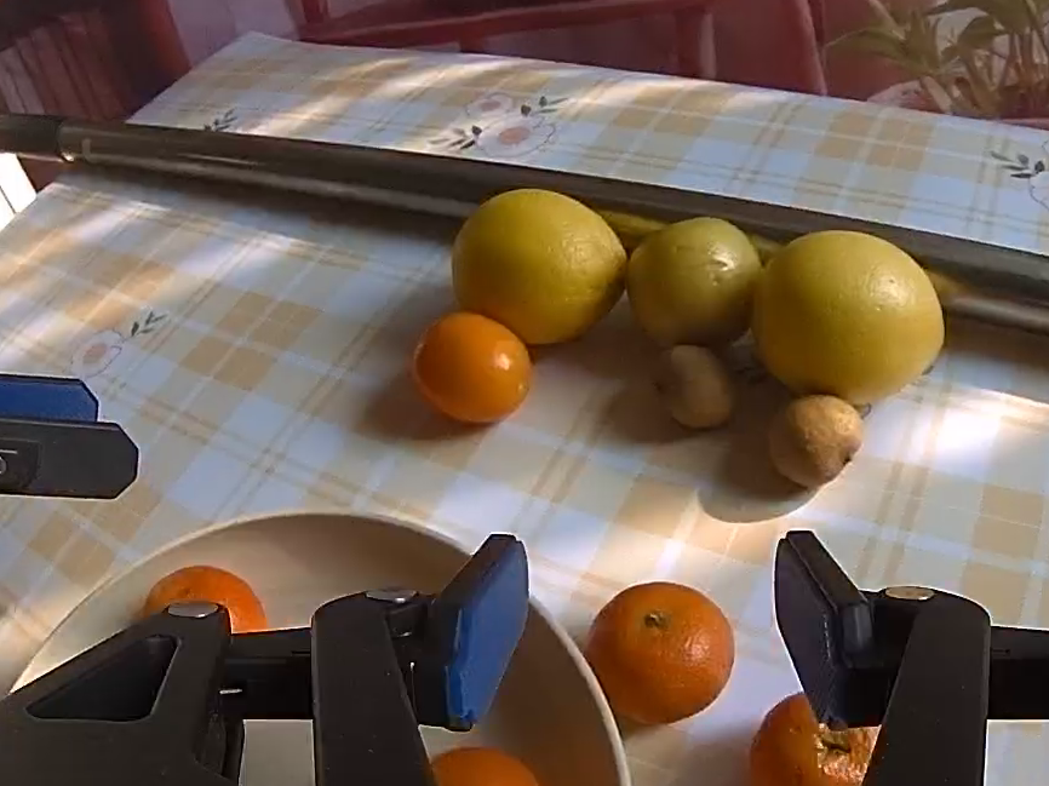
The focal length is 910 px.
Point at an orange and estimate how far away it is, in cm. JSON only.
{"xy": [663, 638], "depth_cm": 21.3}
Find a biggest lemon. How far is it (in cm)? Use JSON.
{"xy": [844, 310], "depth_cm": 26.6}
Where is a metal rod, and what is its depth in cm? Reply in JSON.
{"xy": [1045, 294], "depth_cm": 28.9}
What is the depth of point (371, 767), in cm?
6.3
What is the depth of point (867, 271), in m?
0.269
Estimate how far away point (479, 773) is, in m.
0.189
